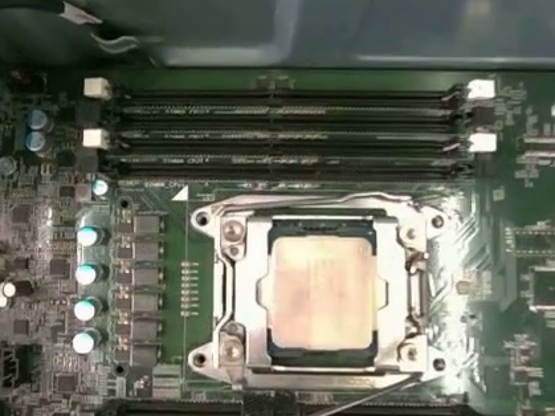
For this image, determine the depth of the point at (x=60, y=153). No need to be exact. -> 21 cm.
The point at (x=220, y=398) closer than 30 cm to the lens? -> Yep.
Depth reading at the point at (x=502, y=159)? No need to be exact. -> 22 cm.
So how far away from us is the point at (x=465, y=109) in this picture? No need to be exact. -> 21 cm.
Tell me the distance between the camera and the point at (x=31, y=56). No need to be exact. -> 20 cm.
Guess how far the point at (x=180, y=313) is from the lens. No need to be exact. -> 21 cm.
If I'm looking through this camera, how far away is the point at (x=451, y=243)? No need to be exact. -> 22 cm.
